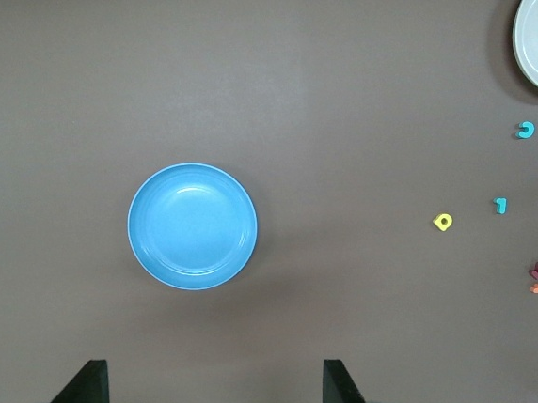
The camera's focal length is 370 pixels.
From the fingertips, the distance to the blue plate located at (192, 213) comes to 0.424 m.
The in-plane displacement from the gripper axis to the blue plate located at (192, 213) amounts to 0.065 m to the left and 0.051 m up.
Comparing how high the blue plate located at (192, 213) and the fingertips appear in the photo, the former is higher.
